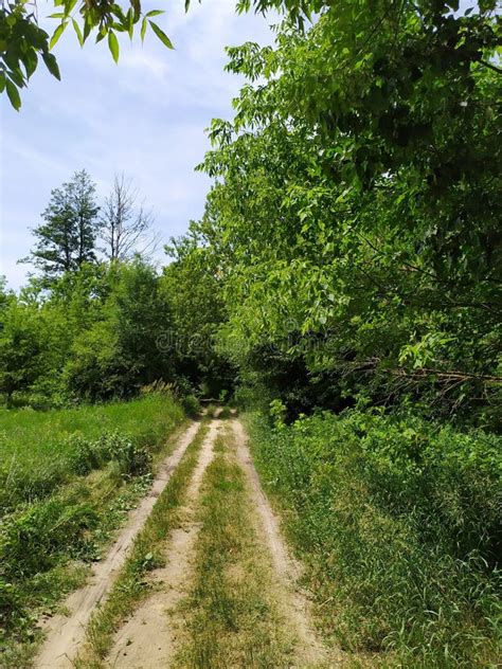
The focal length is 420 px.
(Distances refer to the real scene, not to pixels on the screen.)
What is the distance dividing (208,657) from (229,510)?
3.36 meters

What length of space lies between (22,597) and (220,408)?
68.1 feet

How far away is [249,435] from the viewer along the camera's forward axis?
1449cm

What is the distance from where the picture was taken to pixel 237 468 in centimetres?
951

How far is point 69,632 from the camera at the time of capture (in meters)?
3.58

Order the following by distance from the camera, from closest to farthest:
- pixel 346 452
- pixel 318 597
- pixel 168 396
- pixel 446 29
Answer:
1. pixel 446 29
2. pixel 318 597
3. pixel 346 452
4. pixel 168 396

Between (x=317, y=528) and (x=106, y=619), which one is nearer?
(x=106, y=619)

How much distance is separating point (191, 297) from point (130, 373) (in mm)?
11091

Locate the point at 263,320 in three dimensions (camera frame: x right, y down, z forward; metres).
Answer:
(0.13, -0.16, 4.66)

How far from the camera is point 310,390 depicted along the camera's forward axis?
42.7 ft

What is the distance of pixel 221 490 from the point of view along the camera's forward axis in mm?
7602

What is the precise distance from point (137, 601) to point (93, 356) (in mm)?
15575

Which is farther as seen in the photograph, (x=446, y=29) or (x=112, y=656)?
(x=112, y=656)

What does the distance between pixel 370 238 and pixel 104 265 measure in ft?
92.4

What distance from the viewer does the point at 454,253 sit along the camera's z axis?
6.68ft

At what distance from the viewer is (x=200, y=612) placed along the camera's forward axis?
3814mm

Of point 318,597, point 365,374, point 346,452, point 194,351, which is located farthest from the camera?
point 194,351

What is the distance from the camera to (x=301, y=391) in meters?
13.0

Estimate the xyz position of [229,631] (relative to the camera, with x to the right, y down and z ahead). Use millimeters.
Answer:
(-180, 2463, 3500)

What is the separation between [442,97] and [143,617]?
447cm

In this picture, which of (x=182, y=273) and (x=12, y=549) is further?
(x=182, y=273)

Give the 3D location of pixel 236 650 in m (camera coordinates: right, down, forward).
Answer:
(-0.11, 2.44, 3.25)

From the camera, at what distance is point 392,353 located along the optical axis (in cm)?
347
